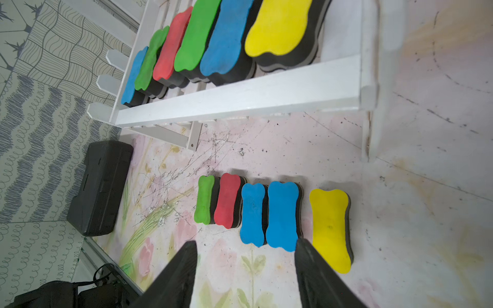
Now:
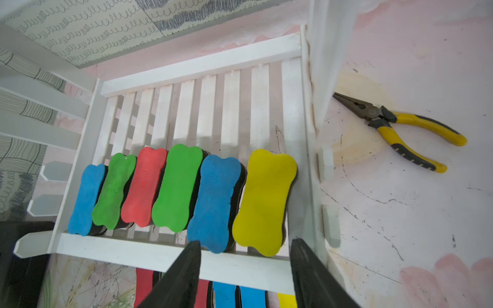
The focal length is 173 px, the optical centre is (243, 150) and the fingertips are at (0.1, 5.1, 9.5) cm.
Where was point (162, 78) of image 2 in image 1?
out of view
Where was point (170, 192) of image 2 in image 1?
[190, 37]
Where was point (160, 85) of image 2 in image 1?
out of view
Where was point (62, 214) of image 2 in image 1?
[119, 94]
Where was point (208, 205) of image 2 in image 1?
[224, 32]
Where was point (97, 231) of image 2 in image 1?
[141, 100]
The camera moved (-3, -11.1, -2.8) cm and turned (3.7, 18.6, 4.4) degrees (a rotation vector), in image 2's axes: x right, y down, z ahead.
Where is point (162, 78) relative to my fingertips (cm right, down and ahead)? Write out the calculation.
In image 1: out of view, so can't triangulate
Depth ~ 21.7 cm
Right of the camera ~ -10.3 cm
Down from the camera ~ -8.4 cm
Offset = (right, down, depth) - fingertips = (-10.3, -8.4, 21.7) - (0.1, 5.1, 9.5) = (-10.4, -13.5, 12.2) cm
Would closing now pinch that exact spot? no
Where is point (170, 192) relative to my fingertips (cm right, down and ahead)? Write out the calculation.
In image 1: (190, 37)
Lens distortion: small
Corrected for the turn = (190, 37) rotated by (-3.7, -18.6, -4.4) degrees = (113, 41)
Shift in y = 41 - 192 = -151 px
Pixels from centre = 41 - 150 = -109 px
Depth = (focal length * move down - pixels from centre * move ahead) / shift = (173 * (-11.1) - (-109) * (-2.8)) / (-151) = (-1920.3 - 305.2) / (-151) = -2225.5 / (-151) = 14.7 cm
Right of the camera ~ -6.3 cm
Down from the camera ~ 3.3 cm
Offset = (right, down, depth) - fingertips = (-6.3, 3.3, 14.7) - (0.1, 5.1, 9.5) = (-6.4, -1.8, 5.2) cm
Would closing now pinch that exact spot? no
